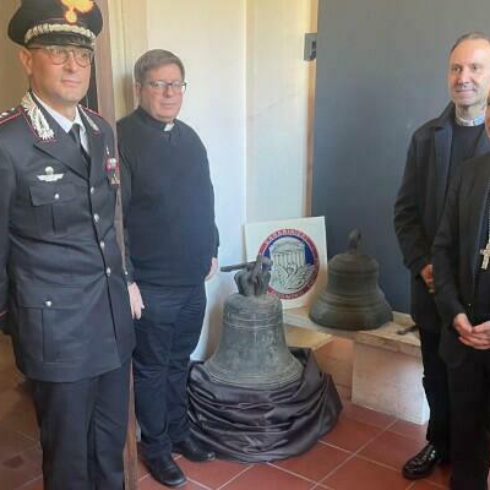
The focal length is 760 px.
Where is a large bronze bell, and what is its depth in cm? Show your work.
Pixel: (252, 336)
Opposite edges: (251, 262), (255, 388)
Apparent size = √((255 - 251)² + (388 - 262)²) = 126 px
Actual size ≈ 55.3 cm
Distance from the camera = focal length · actual size / apparent size = 760 · 55.3 / 126 = 333.6 cm
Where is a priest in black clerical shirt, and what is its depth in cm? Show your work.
Pixel: (424, 216)
Opposite edges: (413, 477), (461, 36)
Apparent size = √((461 - 413)² + (477 - 36)²) = 444 px
Actual size ≈ 169.4 cm
Distance from the camera = focal length · actual size / apparent size = 760 · 169.4 / 444 = 290.0 cm
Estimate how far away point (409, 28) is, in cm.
368.4
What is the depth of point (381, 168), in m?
3.906
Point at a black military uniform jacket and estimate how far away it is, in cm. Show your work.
Pixel: (47, 240)
Opposite edges: (17, 105), (76, 380)
Apparent size = √((76 - 17)² + (380 - 105)²) = 281 px
Actual size ≈ 79.4 cm
Distance from the camera = focal length · actual size / apparent size = 760 · 79.4 / 281 = 214.7 cm
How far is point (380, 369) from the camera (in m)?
3.628
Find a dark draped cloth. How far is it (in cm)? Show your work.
Pixel: (263, 414)
Opposite edges: (190, 420), (341, 407)
Apparent size = √((341 - 190)² + (420 - 407)²) = 152 px
Actual size ≈ 65.0 cm
Distance from the camera = focal length · actual size / apparent size = 760 · 65.0 / 152 = 325.0 cm
